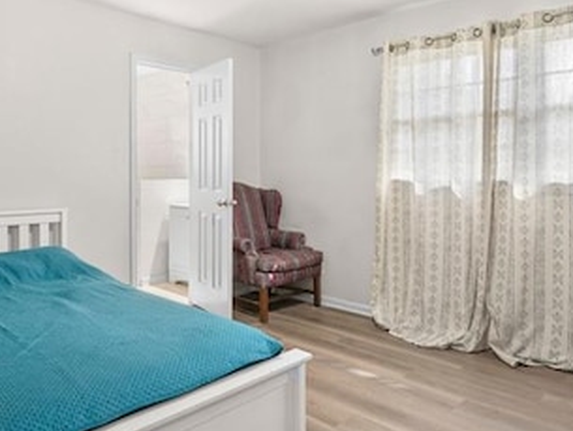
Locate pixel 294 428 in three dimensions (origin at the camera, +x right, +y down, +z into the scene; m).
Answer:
(0.01, 0.78, 1.92)

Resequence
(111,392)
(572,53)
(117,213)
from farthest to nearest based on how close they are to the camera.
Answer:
1. (117,213)
2. (572,53)
3. (111,392)

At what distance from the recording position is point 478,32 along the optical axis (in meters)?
3.36

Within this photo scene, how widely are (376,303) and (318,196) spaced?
1060 mm

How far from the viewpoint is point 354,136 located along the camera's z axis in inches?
165

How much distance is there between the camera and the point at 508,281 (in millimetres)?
3394

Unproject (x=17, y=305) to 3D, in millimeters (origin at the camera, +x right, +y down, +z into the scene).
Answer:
(-1213, 398, 2138)

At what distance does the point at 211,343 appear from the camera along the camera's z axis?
5.85 feet

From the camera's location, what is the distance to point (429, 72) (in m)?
3.61

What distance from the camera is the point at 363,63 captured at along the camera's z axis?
160 inches

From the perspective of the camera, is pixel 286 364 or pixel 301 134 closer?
pixel 286 364

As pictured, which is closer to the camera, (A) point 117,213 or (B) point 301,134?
(A) point 117,213

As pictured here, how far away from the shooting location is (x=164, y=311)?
6.88ft

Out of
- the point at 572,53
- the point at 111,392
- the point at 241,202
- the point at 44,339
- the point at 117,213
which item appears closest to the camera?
the point at 111,392

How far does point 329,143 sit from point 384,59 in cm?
87

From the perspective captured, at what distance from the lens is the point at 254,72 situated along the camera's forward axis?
477cm

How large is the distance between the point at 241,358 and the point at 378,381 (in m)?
1.42

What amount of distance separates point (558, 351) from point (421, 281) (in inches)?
36.1

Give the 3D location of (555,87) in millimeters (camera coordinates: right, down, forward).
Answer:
(1615, -796, 3110)

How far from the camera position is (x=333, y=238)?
4.42 metres

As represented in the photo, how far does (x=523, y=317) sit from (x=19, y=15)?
380cm

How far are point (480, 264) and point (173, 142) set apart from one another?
3390 mm
